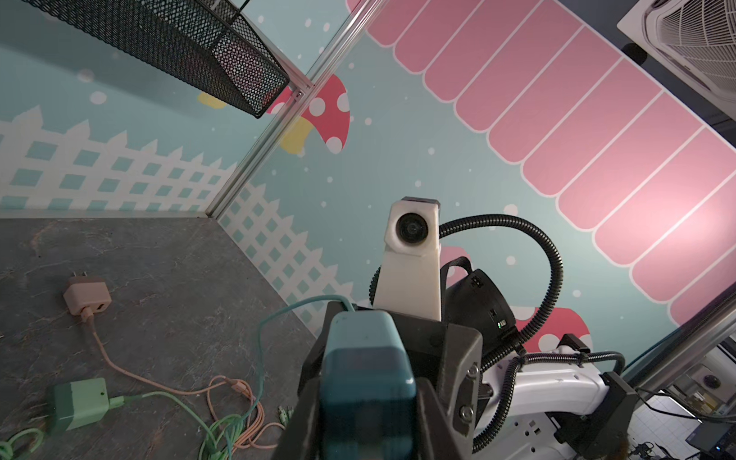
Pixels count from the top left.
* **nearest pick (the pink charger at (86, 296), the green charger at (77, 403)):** green charger
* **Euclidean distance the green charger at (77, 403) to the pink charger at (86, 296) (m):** 0.146
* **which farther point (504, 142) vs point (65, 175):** point (504, 142)
